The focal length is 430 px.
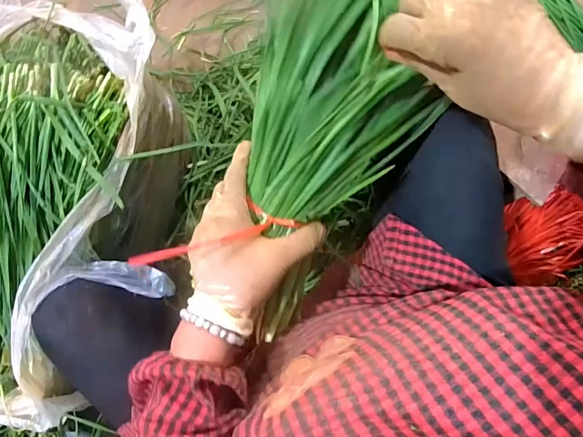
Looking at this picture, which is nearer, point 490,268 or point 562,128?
point 562,128

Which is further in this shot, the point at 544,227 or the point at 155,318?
the point at 544,227

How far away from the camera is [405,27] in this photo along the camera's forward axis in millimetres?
218

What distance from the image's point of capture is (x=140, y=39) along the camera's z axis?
1.349 ft

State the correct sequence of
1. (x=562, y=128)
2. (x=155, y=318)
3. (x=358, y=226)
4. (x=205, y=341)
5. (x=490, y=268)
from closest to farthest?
(x=562, y=128) < (x=205, y=341) < (x=490, y=268) < (x=155, y=318) < (x=358, y=226)

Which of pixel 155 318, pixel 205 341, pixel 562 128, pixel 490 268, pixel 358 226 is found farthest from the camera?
pixel 358 226

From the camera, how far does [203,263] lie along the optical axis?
0.359m

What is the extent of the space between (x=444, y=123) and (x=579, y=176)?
17.3 centimetres

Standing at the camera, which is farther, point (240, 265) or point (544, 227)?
point (544, 227)

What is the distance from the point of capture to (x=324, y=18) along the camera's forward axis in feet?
1.059

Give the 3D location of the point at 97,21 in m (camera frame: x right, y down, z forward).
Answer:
(-0.222, -0.235, 0.422)

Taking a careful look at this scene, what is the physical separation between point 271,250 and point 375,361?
0.137 metres

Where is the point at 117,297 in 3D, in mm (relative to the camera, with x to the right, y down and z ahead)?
(-191, 81, 437)

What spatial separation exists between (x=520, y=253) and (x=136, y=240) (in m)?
0.656

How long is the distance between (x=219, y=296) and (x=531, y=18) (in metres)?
0.297

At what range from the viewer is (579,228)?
2.382 ft

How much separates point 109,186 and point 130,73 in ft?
0.409

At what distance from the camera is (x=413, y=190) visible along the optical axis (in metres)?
0.418

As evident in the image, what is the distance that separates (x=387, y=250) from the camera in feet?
1.422

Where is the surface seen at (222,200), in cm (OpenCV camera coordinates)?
(-5.9, -1.6, 36.5)

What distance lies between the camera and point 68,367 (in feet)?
1.307

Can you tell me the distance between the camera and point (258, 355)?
1.339 feet

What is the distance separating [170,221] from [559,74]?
2.058 feet
